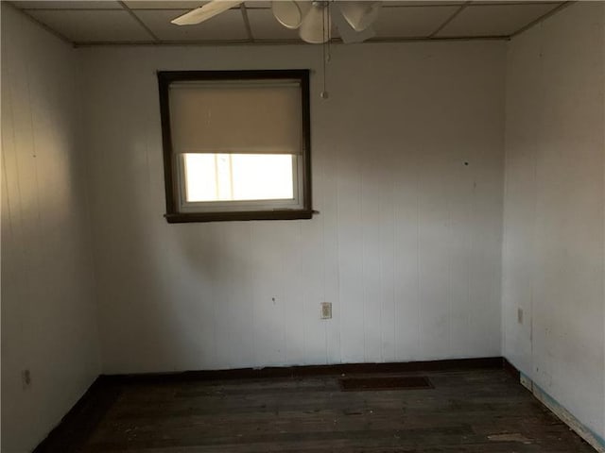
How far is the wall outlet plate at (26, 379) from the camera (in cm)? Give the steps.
Opposite edges: (25, 369), (27, 387)
True size ≈ 9.1 cm
Apparent size = √((27 − 25)² + (387 − 369)²) = 18 px
Focal length ≈ 440 px
Distance from the camera = focal length × true size ÷ apparent size = 440 × 9.1 ÷ 18 = 222.4 cm
